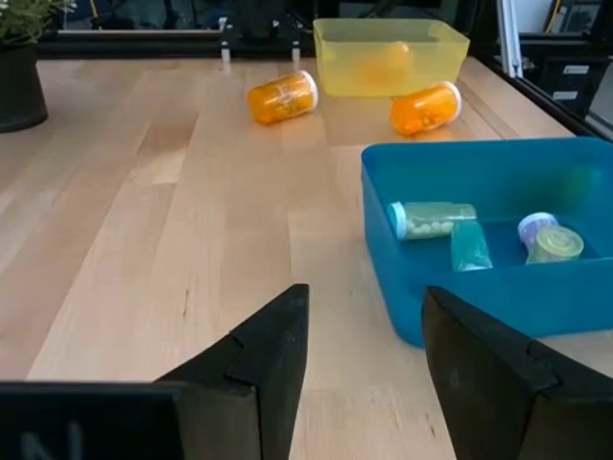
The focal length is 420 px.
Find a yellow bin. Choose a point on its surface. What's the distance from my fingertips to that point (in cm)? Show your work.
Where the fingertips would meet: pixel (367, 306), depth ≈ 11.0 cm
Yellow bin: pixel (383, 56), depth ≈ 49.7 cm
Forward = object depth - fingertip depth = 49.7 - 11.0 = 38.7 cm
Right of the fingertips ≈ 5.6 cm
Down from the fingertips ≈ -23.3 cm
Distance = √(forward² + right² + down²) = √(38.7² + 5.6² + (-23.3)²) = 45.5 cm
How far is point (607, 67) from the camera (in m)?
0.720
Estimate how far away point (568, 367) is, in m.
0.064
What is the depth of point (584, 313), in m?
0.227
